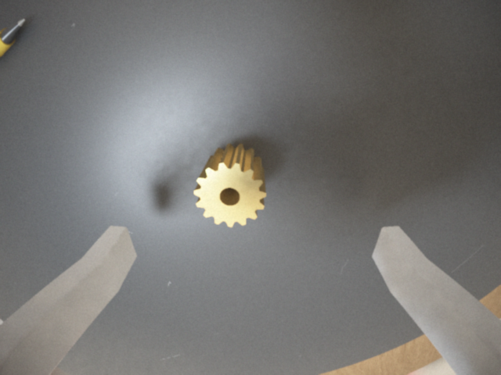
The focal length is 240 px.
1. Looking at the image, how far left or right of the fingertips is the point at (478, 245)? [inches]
It comes to 6.8 in to the right.
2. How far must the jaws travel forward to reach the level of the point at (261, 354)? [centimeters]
2.3 cm more.
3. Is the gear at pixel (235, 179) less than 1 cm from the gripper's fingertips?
Nope
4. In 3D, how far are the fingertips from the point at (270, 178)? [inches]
About 1.2 in.
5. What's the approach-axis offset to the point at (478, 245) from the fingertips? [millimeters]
24 mm in the pointing direction.
